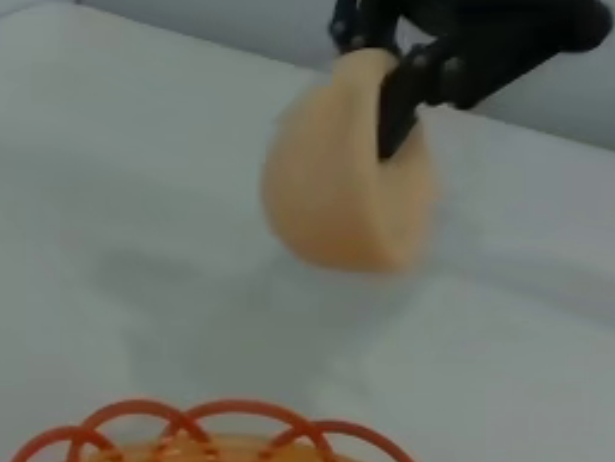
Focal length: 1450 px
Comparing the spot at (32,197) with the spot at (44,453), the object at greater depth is the spot at (32,197).
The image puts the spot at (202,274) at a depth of 24.5 inches.
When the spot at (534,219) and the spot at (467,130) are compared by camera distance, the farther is the spot at (467,130).
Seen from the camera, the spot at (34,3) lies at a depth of 35.7 inches.
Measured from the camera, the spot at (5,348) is 20.6 inches away.
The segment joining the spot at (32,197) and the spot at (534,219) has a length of 10.8 inches.
